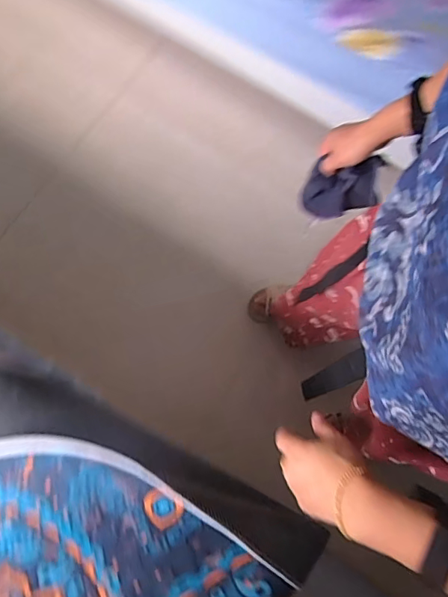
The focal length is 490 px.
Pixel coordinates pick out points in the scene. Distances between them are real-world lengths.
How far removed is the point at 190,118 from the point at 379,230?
45.84 inches

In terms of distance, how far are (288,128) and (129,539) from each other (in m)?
1.202

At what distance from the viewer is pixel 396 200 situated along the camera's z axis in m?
0.407

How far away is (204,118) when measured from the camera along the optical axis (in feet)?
4.794

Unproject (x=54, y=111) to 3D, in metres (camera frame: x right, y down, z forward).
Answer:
(-0.655, -0.726, 1.952)

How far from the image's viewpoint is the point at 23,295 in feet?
4.785

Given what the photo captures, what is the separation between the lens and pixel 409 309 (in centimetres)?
32.3

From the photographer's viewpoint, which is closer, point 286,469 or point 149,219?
point 286,469

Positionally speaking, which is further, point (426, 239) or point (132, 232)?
point (132, 232)

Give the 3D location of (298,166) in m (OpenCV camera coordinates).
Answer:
(0.232, -0.411, 1.514)

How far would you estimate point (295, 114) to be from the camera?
1.445 meters

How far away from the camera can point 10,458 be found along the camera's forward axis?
600mm

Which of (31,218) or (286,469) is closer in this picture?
(286,469)

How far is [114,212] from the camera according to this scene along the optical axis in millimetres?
1455

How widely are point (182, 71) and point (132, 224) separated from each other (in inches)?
18.66

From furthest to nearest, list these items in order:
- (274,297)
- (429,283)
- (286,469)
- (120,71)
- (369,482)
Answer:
(120,71) > (274,297) > (286,469) > (369,482) > (429,283)

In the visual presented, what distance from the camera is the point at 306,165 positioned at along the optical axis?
4.959 feet

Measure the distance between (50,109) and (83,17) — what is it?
0.557 m

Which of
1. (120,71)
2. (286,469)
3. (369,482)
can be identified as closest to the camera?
(369,482)

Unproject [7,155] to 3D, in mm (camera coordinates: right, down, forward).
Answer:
(-841, -559, 1978)

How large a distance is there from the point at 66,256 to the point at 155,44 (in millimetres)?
669

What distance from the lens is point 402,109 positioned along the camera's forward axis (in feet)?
1.777

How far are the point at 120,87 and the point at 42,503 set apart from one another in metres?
1.190
